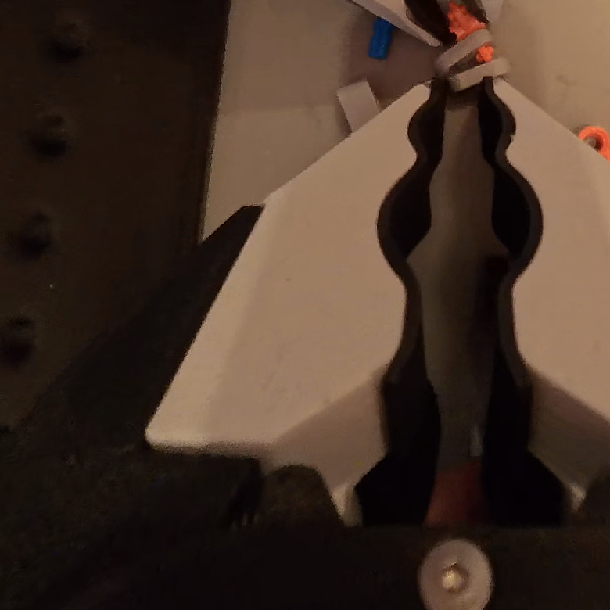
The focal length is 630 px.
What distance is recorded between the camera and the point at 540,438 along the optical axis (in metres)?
0.07

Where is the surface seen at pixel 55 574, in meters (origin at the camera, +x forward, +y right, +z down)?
(0.067, -0.019, 0.021)

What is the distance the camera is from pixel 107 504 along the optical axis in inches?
2.77

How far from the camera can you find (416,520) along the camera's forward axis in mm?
154

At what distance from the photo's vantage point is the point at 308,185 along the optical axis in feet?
0.33

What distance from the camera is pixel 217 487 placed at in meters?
0.07

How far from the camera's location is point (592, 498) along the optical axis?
0.196 feet

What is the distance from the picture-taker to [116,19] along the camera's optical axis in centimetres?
14.6

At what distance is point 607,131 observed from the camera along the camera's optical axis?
0.13 m

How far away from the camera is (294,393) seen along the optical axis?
0.07 metres
